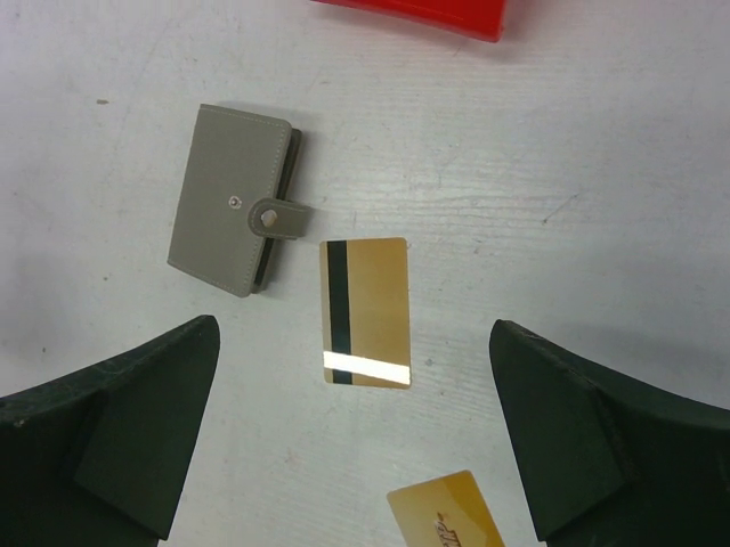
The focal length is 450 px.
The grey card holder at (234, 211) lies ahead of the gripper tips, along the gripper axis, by 11 cm.
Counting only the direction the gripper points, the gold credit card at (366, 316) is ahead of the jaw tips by 7 cm.
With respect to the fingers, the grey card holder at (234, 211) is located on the left.
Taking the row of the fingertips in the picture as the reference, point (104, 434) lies below it.
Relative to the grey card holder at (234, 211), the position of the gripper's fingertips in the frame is lower.
